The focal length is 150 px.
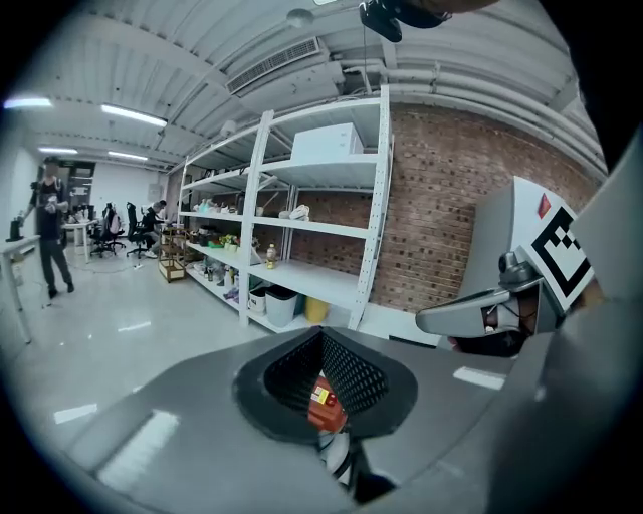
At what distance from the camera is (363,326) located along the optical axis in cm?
92.3

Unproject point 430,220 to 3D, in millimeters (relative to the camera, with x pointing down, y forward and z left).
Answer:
(-304, 1142, -964)

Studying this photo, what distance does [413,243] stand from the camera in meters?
1.225

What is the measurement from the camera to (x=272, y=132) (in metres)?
1.098

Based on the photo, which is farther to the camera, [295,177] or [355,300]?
[295,177]

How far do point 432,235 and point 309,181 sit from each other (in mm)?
1194

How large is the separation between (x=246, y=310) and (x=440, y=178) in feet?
6.916

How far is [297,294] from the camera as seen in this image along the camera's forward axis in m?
1.206

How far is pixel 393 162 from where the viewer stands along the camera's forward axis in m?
1.216

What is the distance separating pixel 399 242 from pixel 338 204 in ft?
2.283

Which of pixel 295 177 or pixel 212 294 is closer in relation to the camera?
pixel 295 177

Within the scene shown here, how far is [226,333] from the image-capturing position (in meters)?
1.106

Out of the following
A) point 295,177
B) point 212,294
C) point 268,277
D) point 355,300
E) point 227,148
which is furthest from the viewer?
point 212,294

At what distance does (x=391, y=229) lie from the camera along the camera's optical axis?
4.252 ft

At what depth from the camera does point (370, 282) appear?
1.170m

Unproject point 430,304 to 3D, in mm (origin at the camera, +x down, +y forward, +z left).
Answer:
(463, 1184, -1016)

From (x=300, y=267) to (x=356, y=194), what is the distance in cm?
88.7
